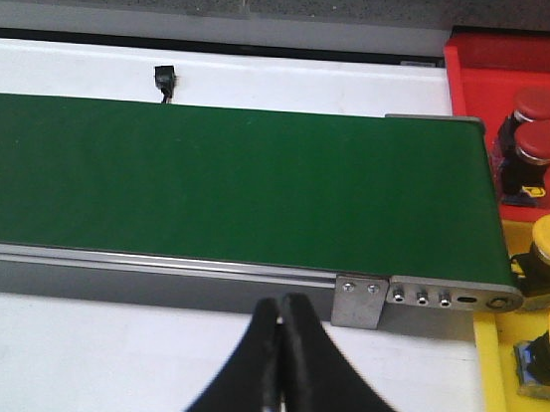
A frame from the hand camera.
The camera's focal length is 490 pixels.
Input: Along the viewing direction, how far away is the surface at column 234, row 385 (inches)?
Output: Depth: 3.0 inches.
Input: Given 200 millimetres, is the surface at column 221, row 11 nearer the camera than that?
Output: No.
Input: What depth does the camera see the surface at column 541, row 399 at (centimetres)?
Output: Estimated at 32.0 centimetres.
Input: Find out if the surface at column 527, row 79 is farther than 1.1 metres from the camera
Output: No.
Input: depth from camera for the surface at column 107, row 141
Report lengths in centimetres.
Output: I'd say 38.4 centimetres.
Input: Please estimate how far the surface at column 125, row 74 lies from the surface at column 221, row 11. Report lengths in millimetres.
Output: Roughly 128 millimetres in a straight line.
